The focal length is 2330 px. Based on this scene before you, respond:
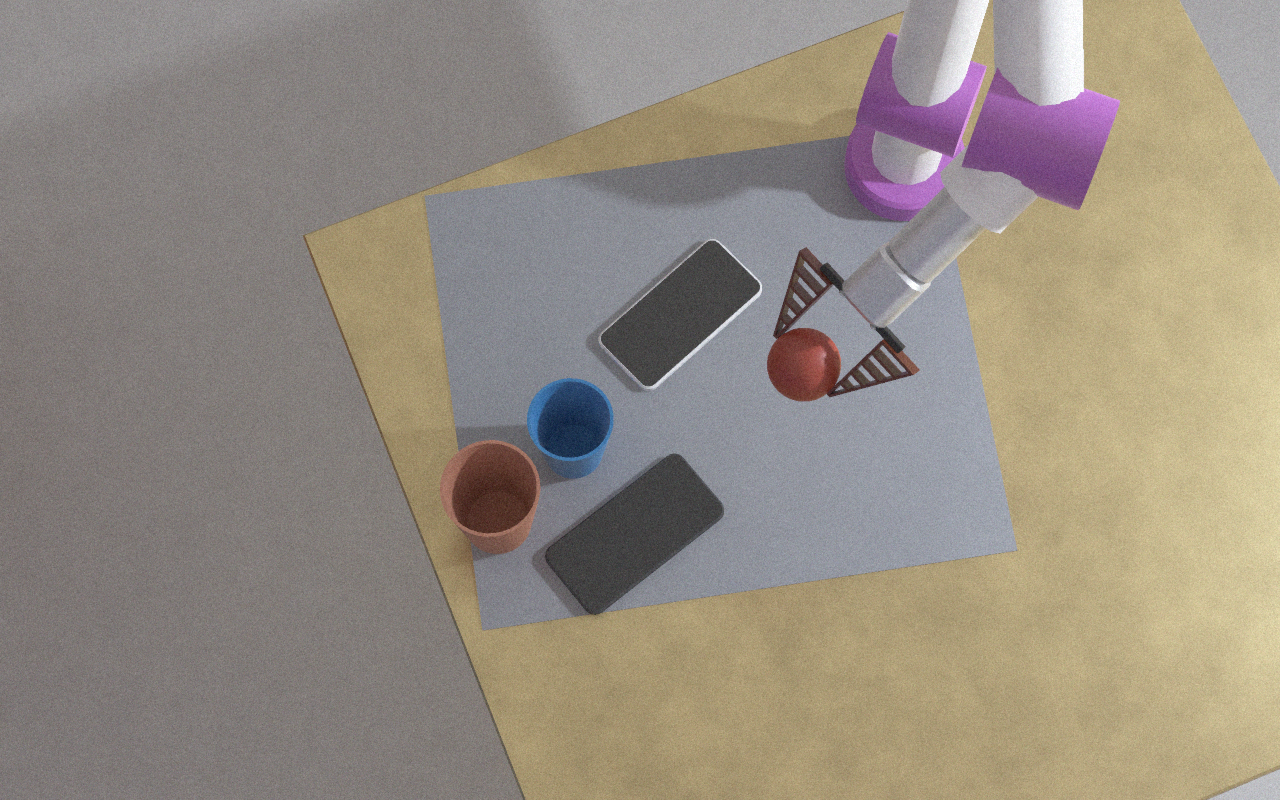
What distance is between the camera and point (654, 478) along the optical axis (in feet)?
6.762

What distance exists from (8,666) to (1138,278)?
1.437 metres

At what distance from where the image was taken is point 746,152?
7.114 feet

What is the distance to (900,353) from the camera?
175.6cm

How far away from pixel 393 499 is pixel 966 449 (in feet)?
3.185

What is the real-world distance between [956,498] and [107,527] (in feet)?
3.961

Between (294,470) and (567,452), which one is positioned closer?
(567,452)

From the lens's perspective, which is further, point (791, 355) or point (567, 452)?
point (567, 452)

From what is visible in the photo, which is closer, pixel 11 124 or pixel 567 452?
pixel 567 452

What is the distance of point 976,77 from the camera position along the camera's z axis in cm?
197.7

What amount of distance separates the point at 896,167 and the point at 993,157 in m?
0.442

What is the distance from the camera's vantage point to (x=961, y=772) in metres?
1.988

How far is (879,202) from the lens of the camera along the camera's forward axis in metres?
2.118

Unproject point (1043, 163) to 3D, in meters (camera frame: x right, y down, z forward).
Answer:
(0.284, -0.166, 1.640)

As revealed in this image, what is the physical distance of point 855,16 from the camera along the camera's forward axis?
9.993 ft

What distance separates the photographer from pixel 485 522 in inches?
80.85

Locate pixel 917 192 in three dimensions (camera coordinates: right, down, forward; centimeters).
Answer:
(25.2, -18.8, 211.7)
